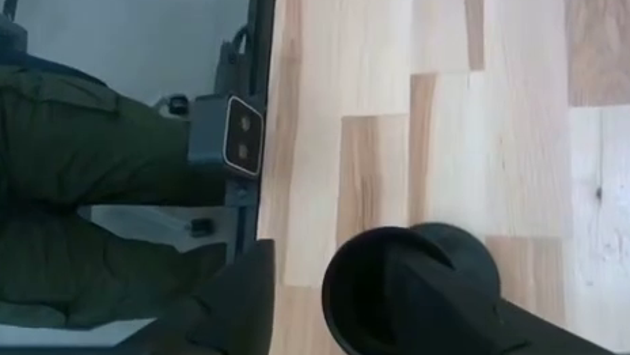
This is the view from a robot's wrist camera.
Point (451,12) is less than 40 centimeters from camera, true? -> yes
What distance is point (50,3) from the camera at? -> ~132.4 centimeters
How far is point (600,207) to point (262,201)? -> ~18.5 centimeters
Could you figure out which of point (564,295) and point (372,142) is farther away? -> point (372,142)
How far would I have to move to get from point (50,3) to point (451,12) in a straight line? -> ~144.9 centimeters
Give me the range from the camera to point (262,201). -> ~28.1 centimeters
